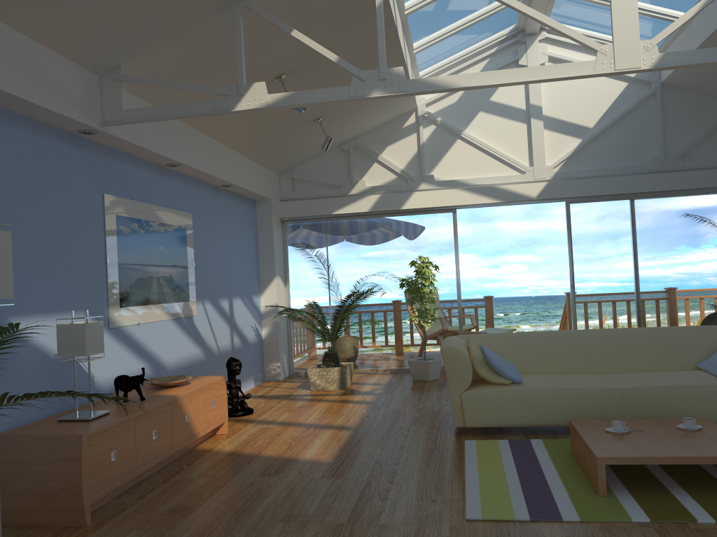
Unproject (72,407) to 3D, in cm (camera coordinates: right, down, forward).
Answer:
(-177, 87, 385)

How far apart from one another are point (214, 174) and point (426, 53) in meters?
2.83

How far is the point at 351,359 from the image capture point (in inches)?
306

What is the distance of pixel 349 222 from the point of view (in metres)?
7.81

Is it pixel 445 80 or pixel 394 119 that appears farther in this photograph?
pixel 394 119

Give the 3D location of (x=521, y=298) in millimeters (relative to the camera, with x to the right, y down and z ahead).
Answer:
(3620, 677, 13806)

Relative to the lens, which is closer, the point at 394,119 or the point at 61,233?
the point at 61,233

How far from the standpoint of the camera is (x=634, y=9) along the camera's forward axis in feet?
11.3

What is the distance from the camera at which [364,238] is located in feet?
25.5

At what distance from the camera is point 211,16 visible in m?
3.88

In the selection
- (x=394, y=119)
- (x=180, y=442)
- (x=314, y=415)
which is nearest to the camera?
(x=180, y=442)

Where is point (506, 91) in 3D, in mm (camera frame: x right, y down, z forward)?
(1784, -2130, 7481)

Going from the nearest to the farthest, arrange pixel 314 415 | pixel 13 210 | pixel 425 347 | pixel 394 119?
1. pixel 13 210
2. pixel 314 415
3. pixel 425 347
4. pixel 394 119

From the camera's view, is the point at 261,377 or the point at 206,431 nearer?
the point at 206,431

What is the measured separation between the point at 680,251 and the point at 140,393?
6055 millimetres

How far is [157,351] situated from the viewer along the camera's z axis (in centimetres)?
495

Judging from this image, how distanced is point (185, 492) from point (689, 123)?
6.68 metres

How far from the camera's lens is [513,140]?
7.46m

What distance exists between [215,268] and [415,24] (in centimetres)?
311

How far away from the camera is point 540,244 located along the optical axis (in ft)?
45.0

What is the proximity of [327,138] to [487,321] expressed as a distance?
4283mm

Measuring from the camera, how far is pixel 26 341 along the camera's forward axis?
137 inches

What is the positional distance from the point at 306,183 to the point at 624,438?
5356 mm
